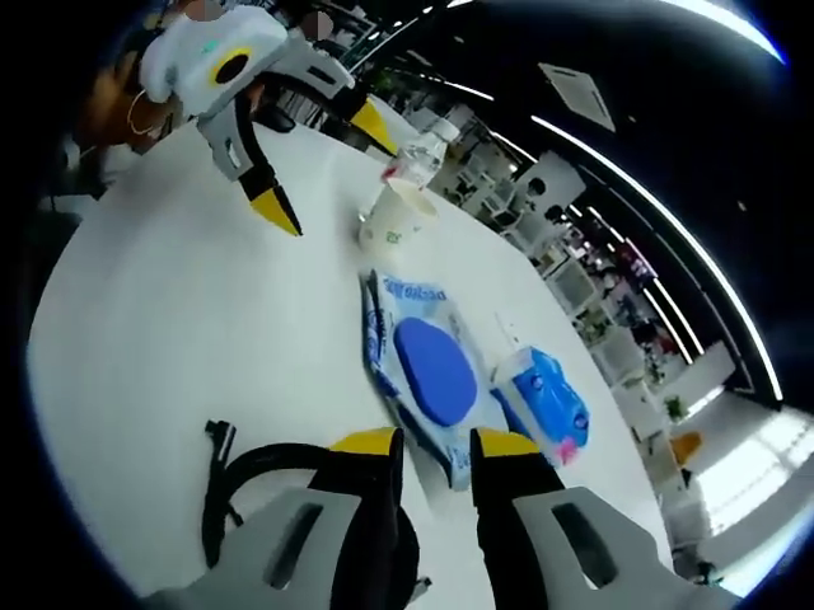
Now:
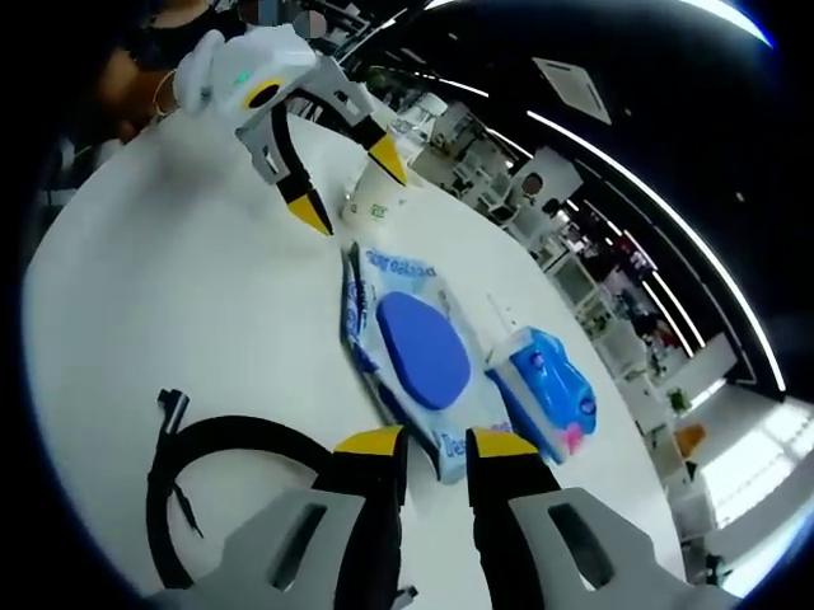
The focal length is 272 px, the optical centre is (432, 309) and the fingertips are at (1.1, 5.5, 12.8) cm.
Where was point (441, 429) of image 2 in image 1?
[452, 445]
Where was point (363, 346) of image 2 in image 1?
[384, 371]
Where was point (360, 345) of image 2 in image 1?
[381, 370]
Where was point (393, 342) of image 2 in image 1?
[410, 365]
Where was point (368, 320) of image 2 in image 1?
[387, 347]
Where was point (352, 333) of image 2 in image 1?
[374, 360]
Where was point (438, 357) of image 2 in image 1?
[448, 378]
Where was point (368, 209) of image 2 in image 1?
[383, 235]
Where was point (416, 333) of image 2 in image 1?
[429, 356]
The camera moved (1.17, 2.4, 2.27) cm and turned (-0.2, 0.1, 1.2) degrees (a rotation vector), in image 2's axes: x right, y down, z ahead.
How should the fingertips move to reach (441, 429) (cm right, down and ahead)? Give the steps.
Match in image 1: (452, 445)
Lens distortion: too large to triangulate
Depth ≈ 17.3 cm
Right of the camera ≈ 0.6 cm
Down from the camera ≈ 8.2 cm
From the fingertips = (right, down, depth) - fingertips = (0.6, 8.2, 17.3) - (1.1, 5.5, 12.8) = (-0.5, 2.7, 4.5) cm
If I closed now, would that point be between the fingertips? no
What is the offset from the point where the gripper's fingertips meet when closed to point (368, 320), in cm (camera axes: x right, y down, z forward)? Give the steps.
Match in image 1: (387, 347)
Lens distortion: small
Without the rotation = (387, 347) rotated by (0.2, -0.1, -1.2) degrees = (387, 347)
Disparity in y = 347 - 320 = 27 px
Pixels from centre = 347 - 309 = 38 px
Depth = (focal length * move down - pixels from centre * move ahead) / disparity = (272 * 2.4 - 38 * 2.27) / 27 = (652.8 - 86.26) / 27 = 566.54 / 27 = 21.0 cm
Right of the camera = (x - centre x) * depth / focal length = (368 - 432) * 21.0 / 272 = -4.9 cm
Down from the camera = (y - centre y) * depth / focal length = (320 - 309) * 21.0 / 272 = 0.8 cm
From the fingertips = (right, down, depth) - fingertips = (-4.9, 0.8, 21.0) - (1.1, 5.5, 12.8) = (-6.0, -4.7, 8.2) cm
If I closed now, would that point be between the fingertips? no
